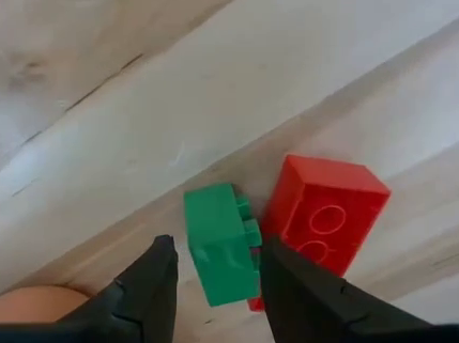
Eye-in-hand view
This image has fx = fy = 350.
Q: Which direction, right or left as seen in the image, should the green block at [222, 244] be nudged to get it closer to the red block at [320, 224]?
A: right
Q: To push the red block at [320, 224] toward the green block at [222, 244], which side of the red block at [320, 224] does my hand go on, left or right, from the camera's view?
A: right
